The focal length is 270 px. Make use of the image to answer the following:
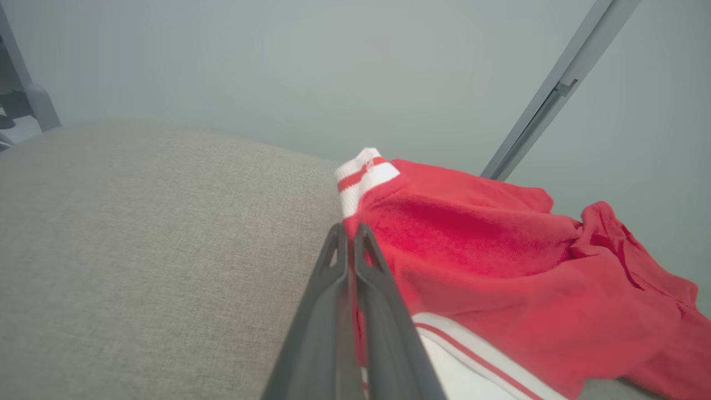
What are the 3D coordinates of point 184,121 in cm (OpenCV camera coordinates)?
(-34.6, -18.4, 54.2)

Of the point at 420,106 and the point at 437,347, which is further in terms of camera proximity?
the point at 420,106

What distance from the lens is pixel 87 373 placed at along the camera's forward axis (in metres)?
0.120

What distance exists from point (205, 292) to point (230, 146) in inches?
7.69

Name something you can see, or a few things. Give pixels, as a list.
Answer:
- red cloth (472, 250)

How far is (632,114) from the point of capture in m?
0.540

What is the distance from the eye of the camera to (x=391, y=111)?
54.0 centimetres

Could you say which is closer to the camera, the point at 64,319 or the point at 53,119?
the point at 64,319

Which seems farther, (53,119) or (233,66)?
(53,119)

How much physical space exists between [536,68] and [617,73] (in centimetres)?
16.3

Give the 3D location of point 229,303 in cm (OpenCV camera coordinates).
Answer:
(-7.5, 5.4, 16.1)

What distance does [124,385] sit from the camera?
12.1cm

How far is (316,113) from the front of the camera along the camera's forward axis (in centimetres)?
54.0

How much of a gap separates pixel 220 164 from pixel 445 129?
1.498ft

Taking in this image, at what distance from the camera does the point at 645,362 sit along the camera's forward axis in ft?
0.586

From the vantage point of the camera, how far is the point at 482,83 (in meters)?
0.507

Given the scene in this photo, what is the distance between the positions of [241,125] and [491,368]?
1.866ft

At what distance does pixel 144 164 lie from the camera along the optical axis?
23.9cm
